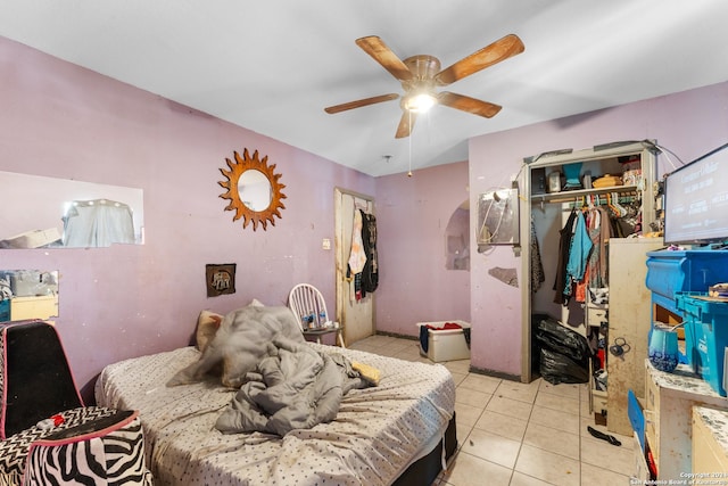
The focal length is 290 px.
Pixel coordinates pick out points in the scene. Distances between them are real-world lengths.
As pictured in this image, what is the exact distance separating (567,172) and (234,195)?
318cm

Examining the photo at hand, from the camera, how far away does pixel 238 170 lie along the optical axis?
2609 millimetres

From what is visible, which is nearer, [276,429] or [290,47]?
[276,429]

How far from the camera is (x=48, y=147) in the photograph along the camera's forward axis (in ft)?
5.44

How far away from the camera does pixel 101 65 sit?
5.80ft

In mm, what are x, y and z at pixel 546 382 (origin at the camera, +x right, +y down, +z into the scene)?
(1722, 1320, 2734)

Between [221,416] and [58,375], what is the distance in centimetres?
94

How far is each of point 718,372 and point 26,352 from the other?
9.29 feet

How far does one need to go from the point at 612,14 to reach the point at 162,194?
2900 millimetres

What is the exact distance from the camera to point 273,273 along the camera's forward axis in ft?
9.59

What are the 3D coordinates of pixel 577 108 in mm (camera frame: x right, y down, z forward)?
(1759, -1107, 2391)

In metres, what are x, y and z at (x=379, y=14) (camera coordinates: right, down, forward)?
(0.08, -1.12, 1.42)

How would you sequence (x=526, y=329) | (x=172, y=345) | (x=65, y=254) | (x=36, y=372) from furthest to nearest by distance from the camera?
(x=526, y=329) > (x=172, y=345) > (x=65, y=254) > (x=36, y=372)

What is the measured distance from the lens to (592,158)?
245 centimetres

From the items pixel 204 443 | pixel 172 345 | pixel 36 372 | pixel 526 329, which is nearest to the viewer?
pixel 204 443

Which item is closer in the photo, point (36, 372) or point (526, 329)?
point (36, 372)

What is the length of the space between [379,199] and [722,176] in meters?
3.50

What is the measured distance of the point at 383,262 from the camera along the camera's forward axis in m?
4.38

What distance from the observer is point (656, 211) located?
2180mm

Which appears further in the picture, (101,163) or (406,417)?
(101,163)

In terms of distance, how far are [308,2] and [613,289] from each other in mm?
2470

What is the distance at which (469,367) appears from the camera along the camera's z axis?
3.12 m

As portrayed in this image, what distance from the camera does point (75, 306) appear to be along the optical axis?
173 centimetres
